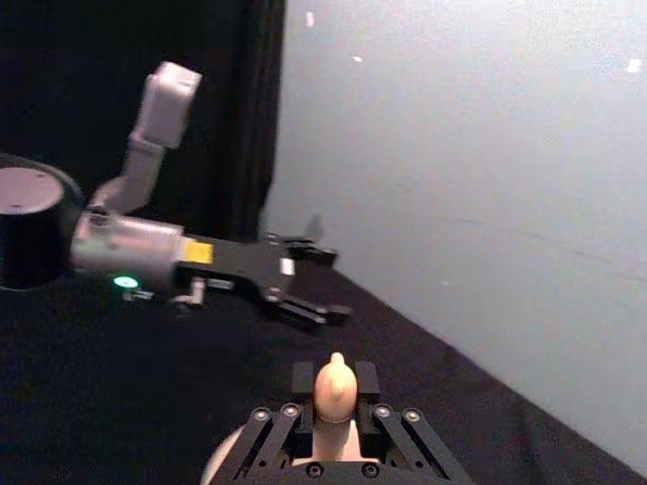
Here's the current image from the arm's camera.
Query: what is distance of the spot at (x=565, y=458) to the camera
Measure in inches.
Result: 15.6 in from the camera.
Query: At what distance from the camera does the spot at (x=368, y=412) appear, in inches?
Result: It's about 5.5 in away.
Query: Estimate how far from the lens the spot at (x=140, y=180) is. Measure in inches.
Result: It's 11.5 in away.
Query: How far would I have to move to get from the spot at (x=505, y=253) to the spot at (x=270, y=198) in a straight line, in inches?
Result: Close to 24.2 in.
Query: Find the distance between the spot at (x=270, y=198) and the camera. Measure in inches.
Result: Looks like 39.9 in.
